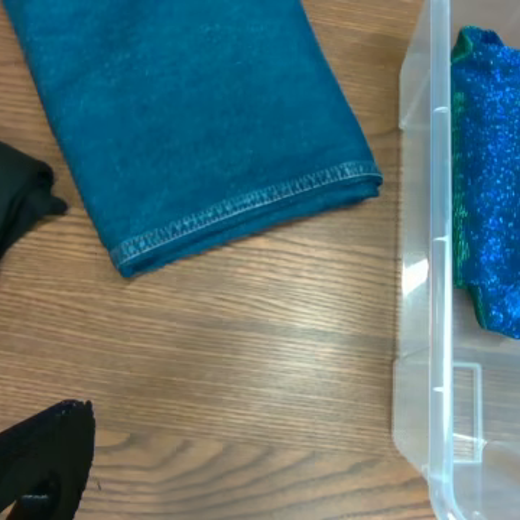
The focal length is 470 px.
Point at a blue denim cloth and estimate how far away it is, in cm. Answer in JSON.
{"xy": [204, 122], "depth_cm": 34.0}
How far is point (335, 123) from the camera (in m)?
0.358
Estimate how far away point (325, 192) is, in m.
0.354
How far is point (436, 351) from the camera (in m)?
0.243
